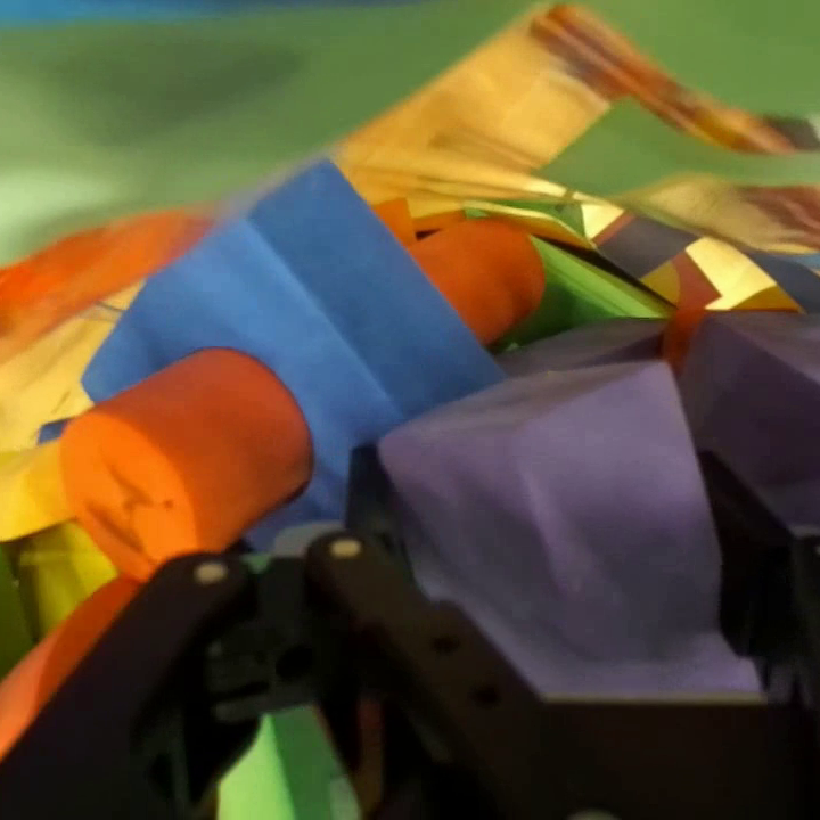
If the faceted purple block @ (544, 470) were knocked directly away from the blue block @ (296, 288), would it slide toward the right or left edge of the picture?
Right.

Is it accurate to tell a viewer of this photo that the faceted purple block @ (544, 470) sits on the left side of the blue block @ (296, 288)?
No.

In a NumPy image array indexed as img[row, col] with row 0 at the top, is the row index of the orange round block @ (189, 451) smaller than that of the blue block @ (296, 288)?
No.

